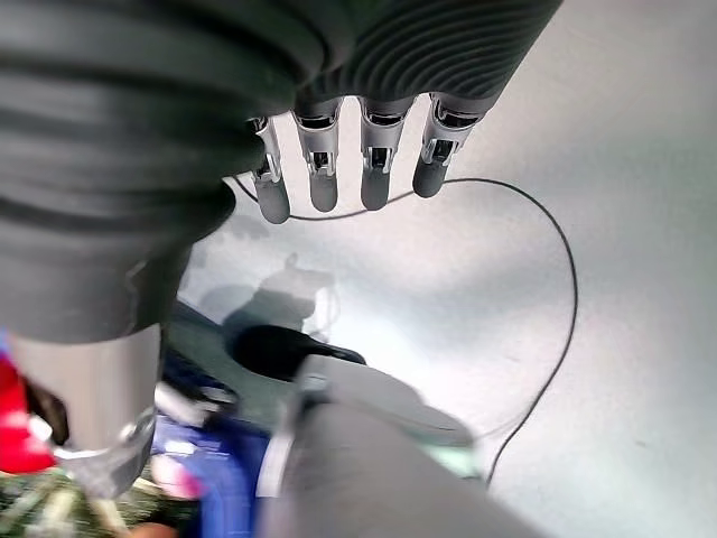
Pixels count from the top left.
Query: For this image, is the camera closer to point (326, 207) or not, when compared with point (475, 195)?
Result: yes
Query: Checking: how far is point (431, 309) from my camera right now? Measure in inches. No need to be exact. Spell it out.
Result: twenty-two inches
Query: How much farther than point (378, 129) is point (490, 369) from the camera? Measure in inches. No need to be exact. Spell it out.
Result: seventeen inches
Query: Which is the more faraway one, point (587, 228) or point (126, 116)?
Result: point (587, 228)
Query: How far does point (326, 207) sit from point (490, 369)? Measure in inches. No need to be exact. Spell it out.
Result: nineteen inches
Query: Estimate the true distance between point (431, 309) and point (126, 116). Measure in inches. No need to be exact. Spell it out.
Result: twenty-two inches
